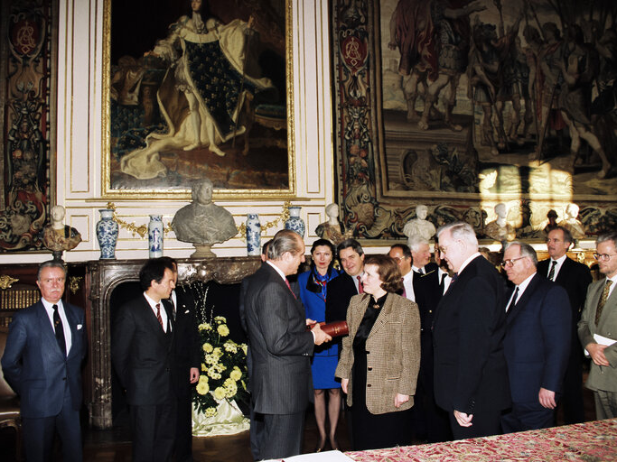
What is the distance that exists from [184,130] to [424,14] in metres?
4.21

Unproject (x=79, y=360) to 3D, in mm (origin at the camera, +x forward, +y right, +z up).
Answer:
(3968, -1696, -962)

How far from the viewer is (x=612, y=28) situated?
9.21m

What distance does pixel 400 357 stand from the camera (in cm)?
352

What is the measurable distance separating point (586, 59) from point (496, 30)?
175 cm

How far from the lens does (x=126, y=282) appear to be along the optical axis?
23.6 ft

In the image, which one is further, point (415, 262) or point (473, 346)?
point (415, 262)

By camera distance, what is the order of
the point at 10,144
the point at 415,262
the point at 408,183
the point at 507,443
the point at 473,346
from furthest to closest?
the point at 408,183 → the point at 10,144 → the point at 415,262 → the point at 473,346 → the point at 507,443

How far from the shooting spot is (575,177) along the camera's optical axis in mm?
9032

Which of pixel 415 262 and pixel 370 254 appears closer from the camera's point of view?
pixel 415 262

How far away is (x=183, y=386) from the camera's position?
14.4 ft

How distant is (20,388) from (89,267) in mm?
2701

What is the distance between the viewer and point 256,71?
7.76m

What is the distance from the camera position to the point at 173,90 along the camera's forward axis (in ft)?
24.4

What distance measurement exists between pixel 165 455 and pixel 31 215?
4.30 metres

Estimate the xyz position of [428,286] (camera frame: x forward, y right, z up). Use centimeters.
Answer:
(511, 115, -53)

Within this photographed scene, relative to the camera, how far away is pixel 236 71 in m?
7.69

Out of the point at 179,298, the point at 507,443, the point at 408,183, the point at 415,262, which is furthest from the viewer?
the point at 408,183

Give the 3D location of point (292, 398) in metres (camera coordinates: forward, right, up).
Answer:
(3.46, -0.11, -1.09)

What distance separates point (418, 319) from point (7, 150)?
19.5 ft

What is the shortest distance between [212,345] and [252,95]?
3.70m

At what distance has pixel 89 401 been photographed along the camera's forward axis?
6.20 meters

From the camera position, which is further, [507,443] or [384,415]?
[384,415]
